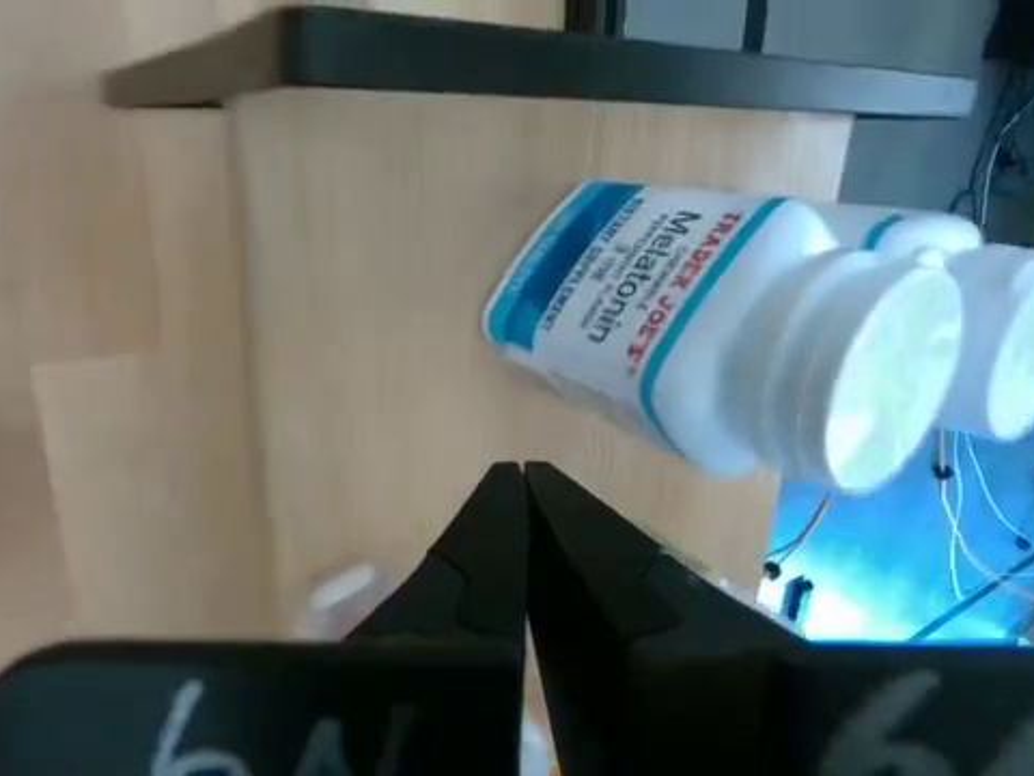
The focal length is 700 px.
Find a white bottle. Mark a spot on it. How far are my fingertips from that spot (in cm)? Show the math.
Where the fingertips would meet: pixel (512, 505), depth ≈ 10.9 cm
White bottle: pixel (757, 341), depth ≈ 11.4 cm
Ahead = object depth - fingertip depth = 11.4 - 10.9 = 0.5 cm
Right of the fingertips ≈ 4.0 cm
Down from the fingertips ≈ -2.6 cm
Distance = √(ahead² + right² + down²) = √(0.5² + 4.0² + (-2.6)²) = 4.8 cm
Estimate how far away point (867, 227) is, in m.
0.151
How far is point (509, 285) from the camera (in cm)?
16.2
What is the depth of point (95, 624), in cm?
29.2
